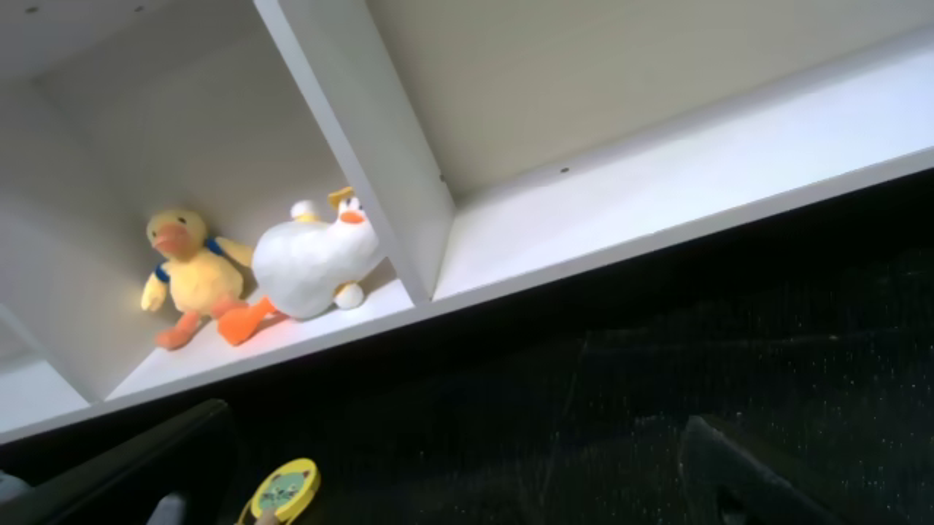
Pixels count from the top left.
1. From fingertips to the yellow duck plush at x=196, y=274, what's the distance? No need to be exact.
Measured at the fingertips, my distance to the yellow duck plush at x=196, y=274 is 0.44 m.
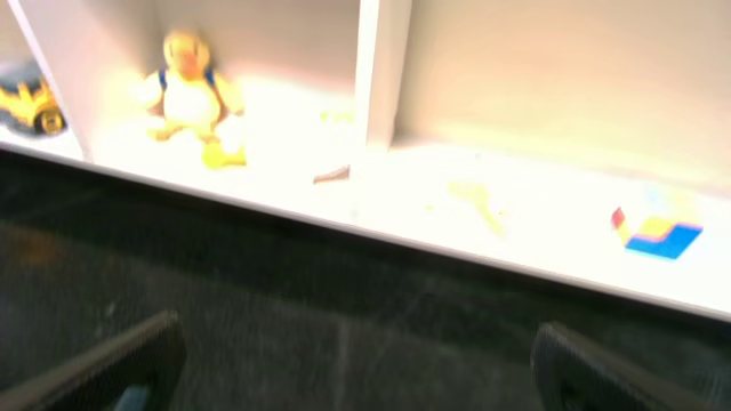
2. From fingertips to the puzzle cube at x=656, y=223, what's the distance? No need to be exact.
Measured at the fingertips, my distance to the puzzle cube at x=656, y=223 is 0.36 m.
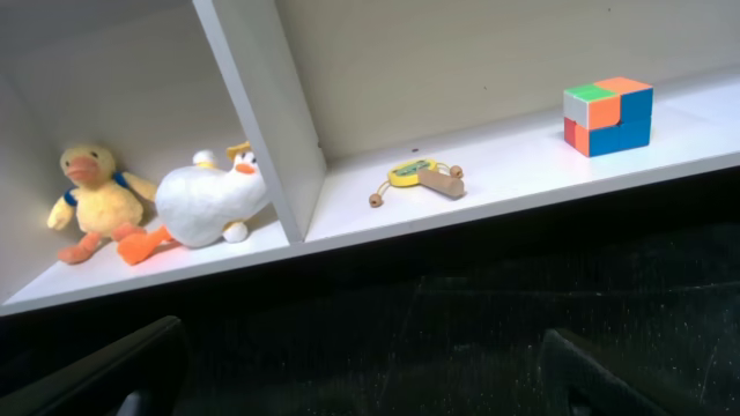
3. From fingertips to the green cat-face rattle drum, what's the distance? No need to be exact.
Measured at the fingertips, my distance to the green cat-face rattle drum is 0.28 m.
